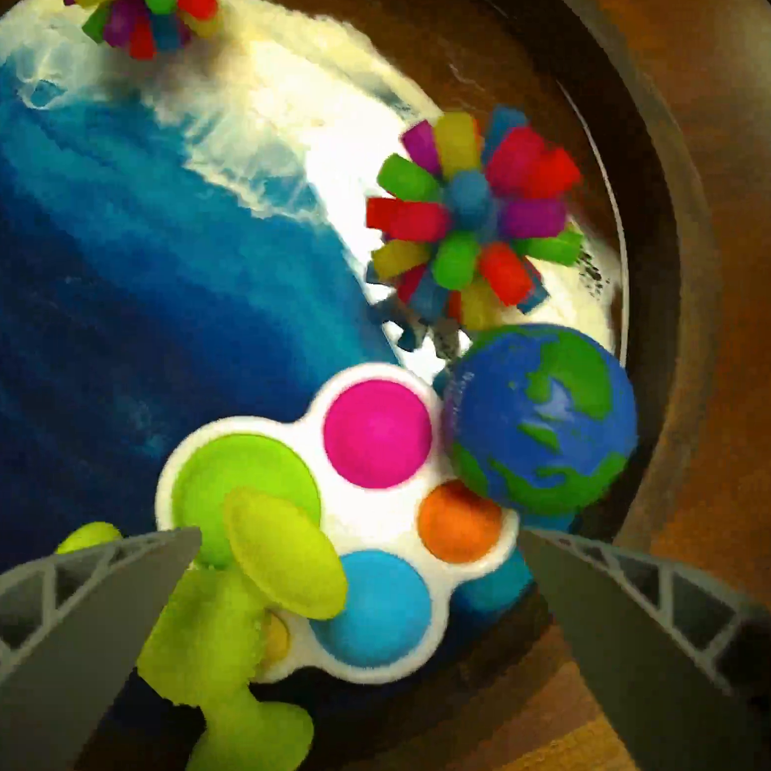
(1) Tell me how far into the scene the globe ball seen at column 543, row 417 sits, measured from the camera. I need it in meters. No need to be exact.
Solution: Somewhere near 0.13 meters.
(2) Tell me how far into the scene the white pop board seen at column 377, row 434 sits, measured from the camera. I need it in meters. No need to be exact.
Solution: Somewhere near 0.19 meters.
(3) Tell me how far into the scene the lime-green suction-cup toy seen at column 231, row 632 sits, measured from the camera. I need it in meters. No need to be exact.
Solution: Somewhere near 0.15 meters.
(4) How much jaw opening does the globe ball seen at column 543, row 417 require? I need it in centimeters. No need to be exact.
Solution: 6 centimeters wide.
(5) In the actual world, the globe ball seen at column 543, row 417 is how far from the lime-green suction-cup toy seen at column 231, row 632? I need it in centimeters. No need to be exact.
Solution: The distance is about 11 centimeters.
